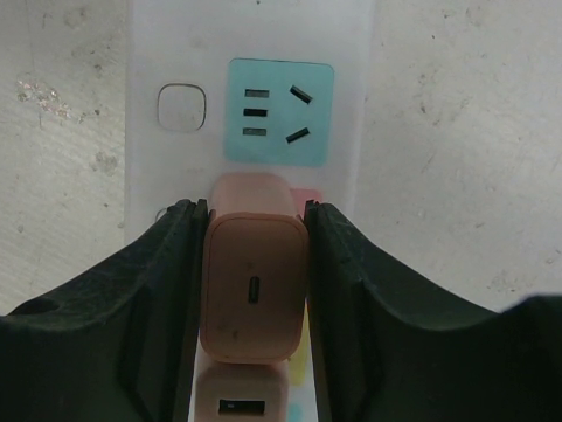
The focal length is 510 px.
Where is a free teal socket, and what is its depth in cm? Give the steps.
Position in the image: (278, 117)
Opposite edges: (225, 108), (330, 116)
Apparent span = √((330 − 225)² + (116 − 108)²) = 105 px
Actual span ≈ 3.4 cm
Depth = focal length × actual span ÷ apparent span = 510 × 3.4 ÷ 105 = 16.5 cm
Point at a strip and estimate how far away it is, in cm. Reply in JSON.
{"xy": [252, 20], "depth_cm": 15.9}
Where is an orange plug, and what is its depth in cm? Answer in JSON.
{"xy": [252, 285], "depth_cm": 13.1}
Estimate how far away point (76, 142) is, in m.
0.195
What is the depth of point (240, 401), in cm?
13.8
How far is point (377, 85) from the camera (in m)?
0.196
